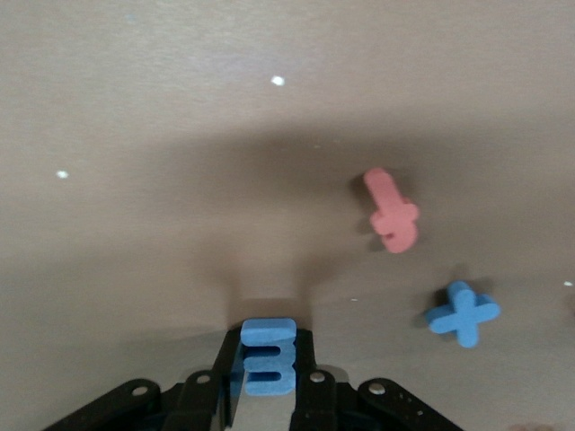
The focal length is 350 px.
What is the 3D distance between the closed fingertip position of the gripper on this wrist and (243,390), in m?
0.024

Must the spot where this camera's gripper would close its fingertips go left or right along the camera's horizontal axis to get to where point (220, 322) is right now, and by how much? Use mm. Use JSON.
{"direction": "left", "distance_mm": 21}

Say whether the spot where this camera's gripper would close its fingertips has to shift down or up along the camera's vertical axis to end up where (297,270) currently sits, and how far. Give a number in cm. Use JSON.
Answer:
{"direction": "up", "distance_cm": 4.0}

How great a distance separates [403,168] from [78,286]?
0.474ft

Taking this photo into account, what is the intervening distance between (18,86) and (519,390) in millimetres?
257

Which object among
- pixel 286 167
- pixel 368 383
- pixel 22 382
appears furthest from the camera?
pixel 22 382

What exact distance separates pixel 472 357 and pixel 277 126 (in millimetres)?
143

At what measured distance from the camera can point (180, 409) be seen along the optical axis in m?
0.094

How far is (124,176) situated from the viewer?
0.438ft

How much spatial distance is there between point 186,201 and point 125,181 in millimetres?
24

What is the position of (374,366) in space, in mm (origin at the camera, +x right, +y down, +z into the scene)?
(40, 71, 166)

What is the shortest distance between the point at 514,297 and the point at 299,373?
0.350 ft

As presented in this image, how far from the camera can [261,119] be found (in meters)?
0.128

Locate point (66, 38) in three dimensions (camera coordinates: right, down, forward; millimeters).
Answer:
(-76, -62, 117)

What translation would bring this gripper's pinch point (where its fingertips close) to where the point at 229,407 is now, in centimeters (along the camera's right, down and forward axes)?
(-1.2, 0.7, -3.7)

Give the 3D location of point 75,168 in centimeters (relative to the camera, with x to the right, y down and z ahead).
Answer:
(-8.2, -2.0, 13.2)

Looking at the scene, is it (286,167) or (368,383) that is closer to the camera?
(368,383)

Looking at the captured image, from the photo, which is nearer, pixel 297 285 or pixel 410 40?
pixel 410 40

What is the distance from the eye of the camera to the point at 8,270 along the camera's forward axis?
14.5 centimetres

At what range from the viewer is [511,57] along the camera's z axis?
0.124 meters

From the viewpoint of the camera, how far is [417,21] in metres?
0.118

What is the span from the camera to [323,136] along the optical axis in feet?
0.429

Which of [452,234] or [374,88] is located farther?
[452,234]

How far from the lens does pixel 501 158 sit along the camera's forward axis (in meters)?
0.136

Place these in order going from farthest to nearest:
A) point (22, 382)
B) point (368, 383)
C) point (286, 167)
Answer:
point (22, 382), point (286, 167), point (368, 383)

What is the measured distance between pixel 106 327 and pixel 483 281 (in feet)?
0.558

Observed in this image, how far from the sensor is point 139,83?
123 millimetres
